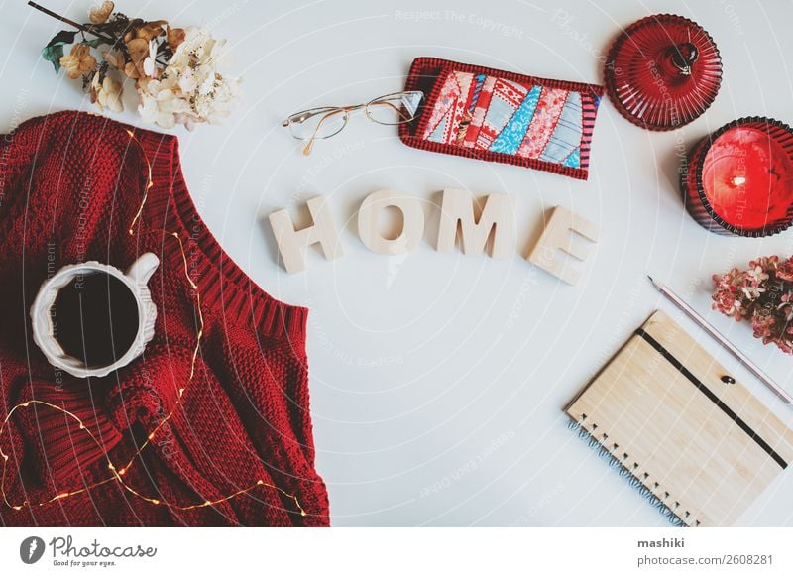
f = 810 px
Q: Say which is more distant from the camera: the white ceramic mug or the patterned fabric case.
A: the patterned fabric case
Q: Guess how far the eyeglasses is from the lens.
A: 774 mm
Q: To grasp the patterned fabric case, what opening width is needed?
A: 85 mm
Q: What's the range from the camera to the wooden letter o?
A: 770 mm
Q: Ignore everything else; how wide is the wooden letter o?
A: 60 mm
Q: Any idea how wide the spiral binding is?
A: 18 mm
